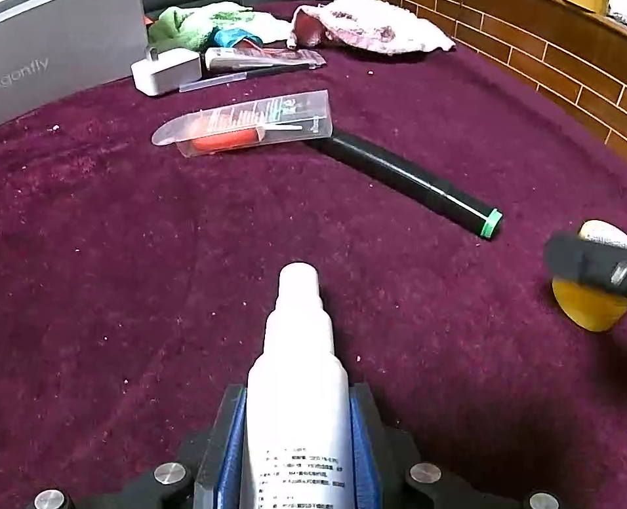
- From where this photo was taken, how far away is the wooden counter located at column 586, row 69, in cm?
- roughly 62 centimeters
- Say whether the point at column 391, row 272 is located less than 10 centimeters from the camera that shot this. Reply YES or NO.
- NO
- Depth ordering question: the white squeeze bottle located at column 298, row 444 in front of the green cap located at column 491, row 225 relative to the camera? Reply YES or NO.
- YES
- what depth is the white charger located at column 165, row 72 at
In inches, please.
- roughly 11 inches
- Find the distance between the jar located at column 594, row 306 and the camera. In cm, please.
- roughly 13 centimeters
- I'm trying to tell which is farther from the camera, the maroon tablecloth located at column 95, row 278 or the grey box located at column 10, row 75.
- the grey box
